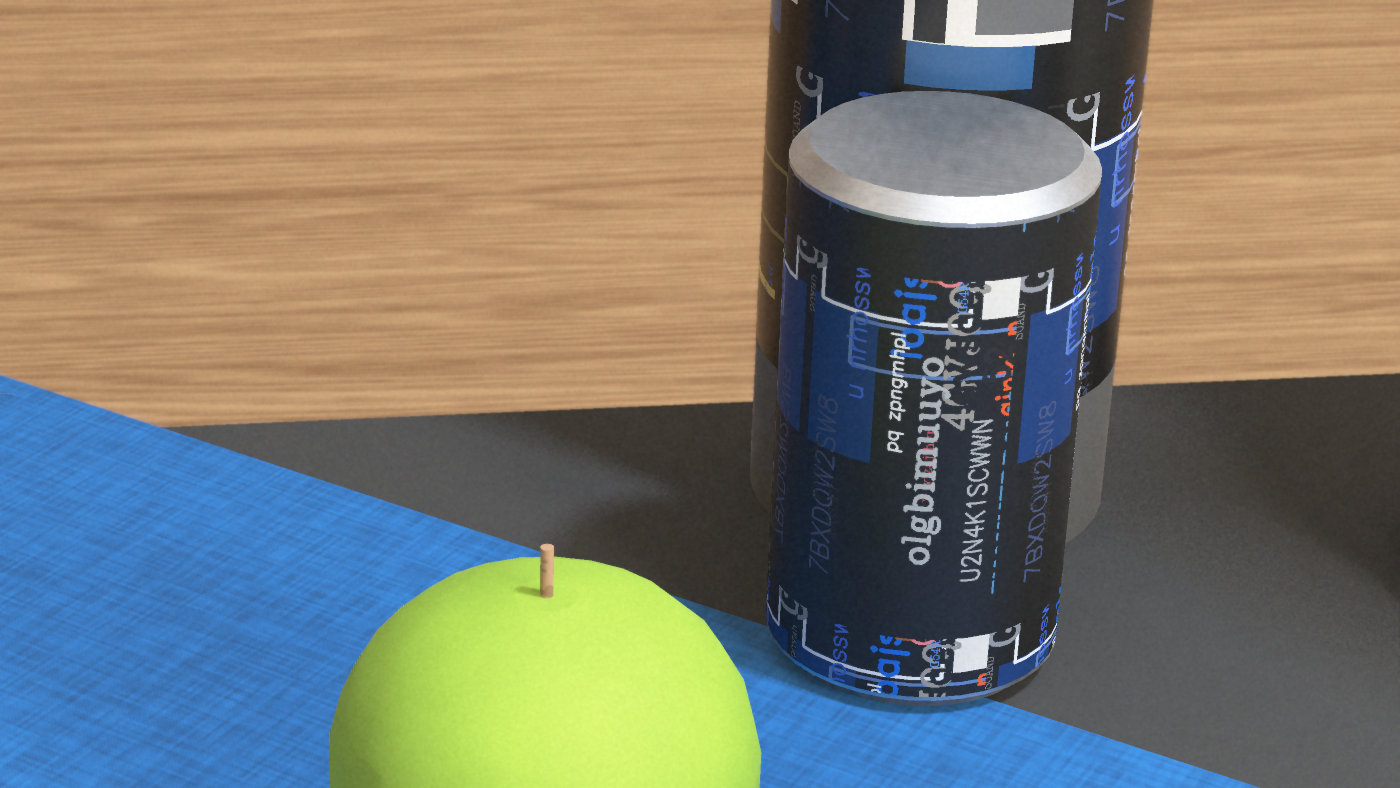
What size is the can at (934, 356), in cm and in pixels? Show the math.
Actual span ≈ 13.4 cm
Edge pixels: (915, 705), (949, 92)
Span in pixels = √((949 - 915)² + (705 - 92)²) = 614 px
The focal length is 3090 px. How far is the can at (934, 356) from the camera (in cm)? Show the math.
Depth = focal length · actual span / span in pixels = 3090 · 13.4 / 614 = 67.4 cm
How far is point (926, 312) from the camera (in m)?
0.633
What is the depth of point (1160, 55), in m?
3.138
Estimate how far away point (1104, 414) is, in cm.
74.8
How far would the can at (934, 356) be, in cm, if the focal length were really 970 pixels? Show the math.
Depth = focal length · actual span / span in pixels = 970 · 13.4 / 614 = 21.2 cm
